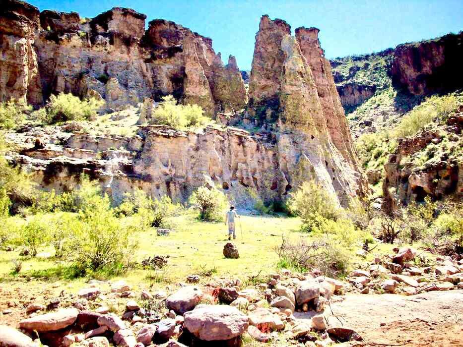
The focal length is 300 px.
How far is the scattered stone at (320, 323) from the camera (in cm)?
560.5
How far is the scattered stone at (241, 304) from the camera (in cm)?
606.2
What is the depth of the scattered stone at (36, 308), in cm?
514.5
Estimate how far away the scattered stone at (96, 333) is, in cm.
469.5
